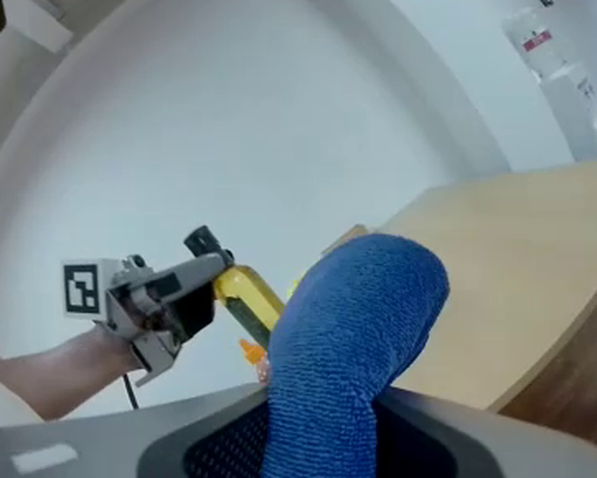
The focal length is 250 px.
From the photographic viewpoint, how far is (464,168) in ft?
3.753

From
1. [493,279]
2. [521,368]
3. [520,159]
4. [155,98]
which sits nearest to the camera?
[521,368]

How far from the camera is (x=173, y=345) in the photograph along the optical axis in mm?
262

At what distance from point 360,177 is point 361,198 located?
0.332 ft

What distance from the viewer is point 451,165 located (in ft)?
3.742

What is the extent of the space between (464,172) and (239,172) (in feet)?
3.725

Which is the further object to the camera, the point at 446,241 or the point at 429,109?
the point at 429,109

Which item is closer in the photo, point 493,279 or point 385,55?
point 493,279

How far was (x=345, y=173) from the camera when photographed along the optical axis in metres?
1.126

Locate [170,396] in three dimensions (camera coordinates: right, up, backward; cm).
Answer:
(-73.0, -85.3, -115.7)

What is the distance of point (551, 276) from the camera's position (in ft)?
0.832

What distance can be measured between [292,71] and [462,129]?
0.873m

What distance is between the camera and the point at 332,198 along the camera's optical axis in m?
1.129

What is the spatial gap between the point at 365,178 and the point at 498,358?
3.286 feet

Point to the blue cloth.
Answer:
[345, 358]

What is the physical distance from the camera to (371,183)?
113.3 cm

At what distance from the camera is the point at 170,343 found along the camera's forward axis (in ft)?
0.840

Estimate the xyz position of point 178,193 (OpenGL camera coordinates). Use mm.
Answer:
(-548, 213, -1098)
